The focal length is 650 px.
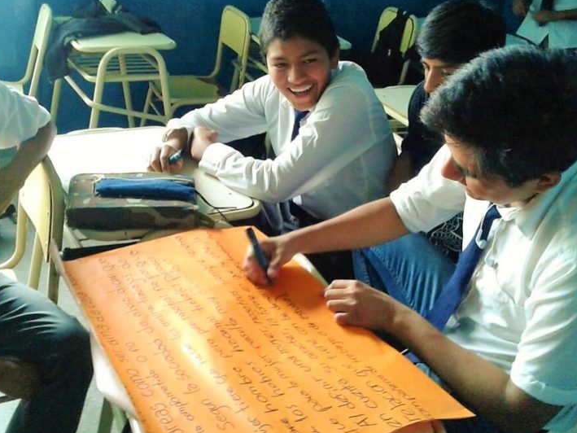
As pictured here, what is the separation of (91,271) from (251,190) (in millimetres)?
524

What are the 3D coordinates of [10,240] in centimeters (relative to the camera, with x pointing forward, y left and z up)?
(270, 117, -10)

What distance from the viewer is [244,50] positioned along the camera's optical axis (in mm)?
3310

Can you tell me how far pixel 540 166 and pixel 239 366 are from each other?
1.62ft

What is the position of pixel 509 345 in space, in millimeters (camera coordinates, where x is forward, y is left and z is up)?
(1068, -353, -207)

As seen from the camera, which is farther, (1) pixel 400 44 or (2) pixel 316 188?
(1) pixel 400 44

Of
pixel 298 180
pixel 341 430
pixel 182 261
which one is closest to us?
pixel 341 430

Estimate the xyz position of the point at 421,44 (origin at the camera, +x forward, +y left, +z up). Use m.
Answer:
(1.56, -0.31, 0.40)

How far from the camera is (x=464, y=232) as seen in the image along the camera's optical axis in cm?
128

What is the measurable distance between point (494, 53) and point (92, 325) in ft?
2.28

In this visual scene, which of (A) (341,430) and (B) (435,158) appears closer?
(A) (341,430)

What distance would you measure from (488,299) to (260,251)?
0.39 meters

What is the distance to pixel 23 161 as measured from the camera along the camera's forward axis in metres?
1.34

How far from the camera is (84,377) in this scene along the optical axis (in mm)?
1270

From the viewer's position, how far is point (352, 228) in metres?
1.30

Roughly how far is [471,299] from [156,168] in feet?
2.54

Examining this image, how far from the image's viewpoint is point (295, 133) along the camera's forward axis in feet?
5.74

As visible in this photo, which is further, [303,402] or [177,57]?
[177,57]

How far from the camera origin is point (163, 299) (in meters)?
1.02

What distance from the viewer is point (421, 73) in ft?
12.2

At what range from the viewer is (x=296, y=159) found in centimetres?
155

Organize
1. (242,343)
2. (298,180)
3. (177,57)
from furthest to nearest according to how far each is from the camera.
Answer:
(177,57), (298,180), (242,343)

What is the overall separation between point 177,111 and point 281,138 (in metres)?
1.98
